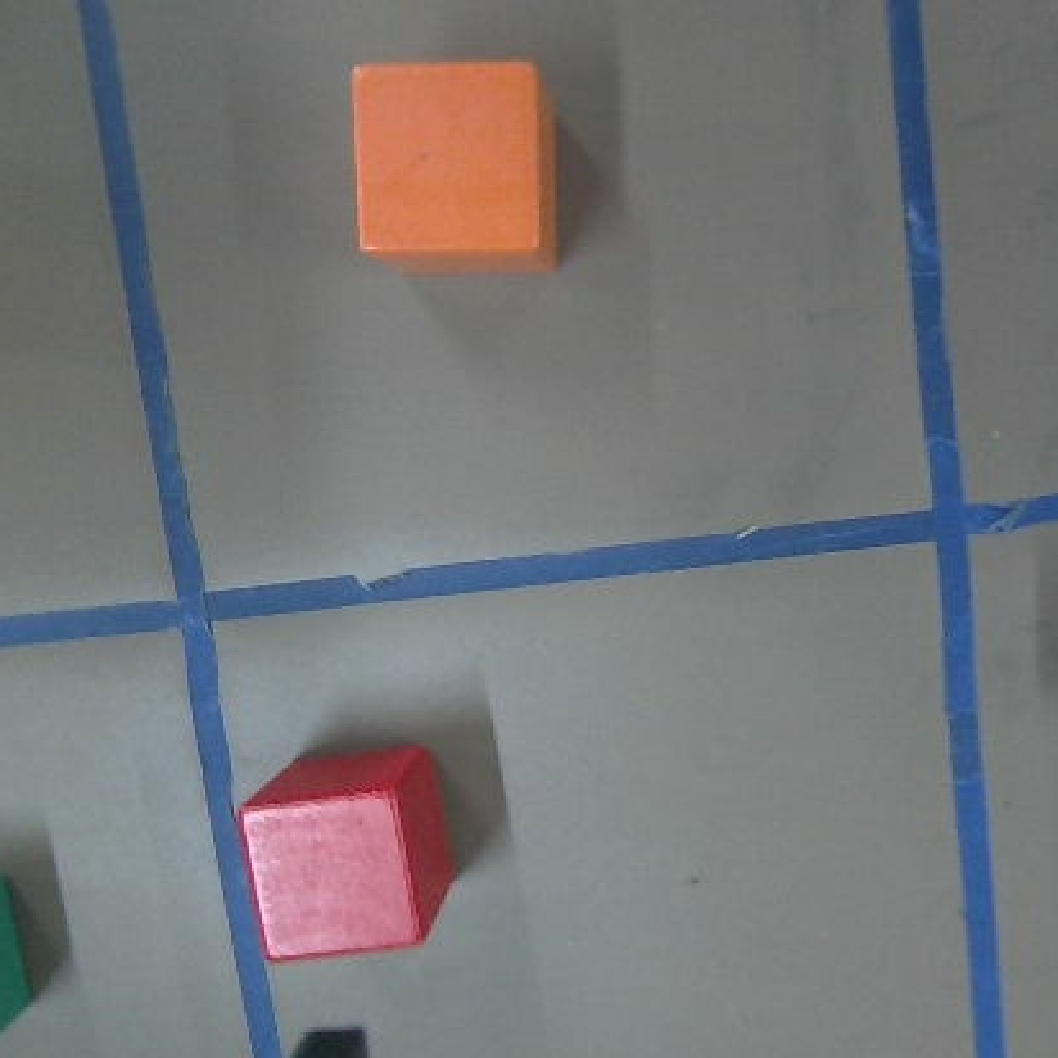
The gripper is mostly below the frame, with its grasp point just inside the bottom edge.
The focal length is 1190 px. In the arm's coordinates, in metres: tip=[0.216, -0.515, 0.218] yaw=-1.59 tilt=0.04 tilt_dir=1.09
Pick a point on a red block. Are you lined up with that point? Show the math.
Red block: at (347, 846)
Going straight down, the gripper lands at: (696, 727)
Gap right in the image ≈ -0.102 m
Gap up in the image ≈ -0.024 m
Image right, in the arm's axes = (cos(yaw), sin(yaw)) = (cos(-1.59), sin(-1.59)) = (-0.019, -1.000)
Image up, in the arm's axes = (-sin(yaw), cos(yaw)) = (1.000, -0.019)
Move = gap right · image right + gap up · image up = -0.102 · (-0.019, -1.000) + (-0.024) · (1.000, -0.019) = (-0.022, 0.102) m
Goal = tip + move = (0.216, -0.515) + (-0.022, 0.102) = (0.194, -0.413) m
Length of the move = √((-0.022)² + 0.102²) = 0.104 m
Lined up (within 0.02 m)? 0.104 ≥ 0.02, so no
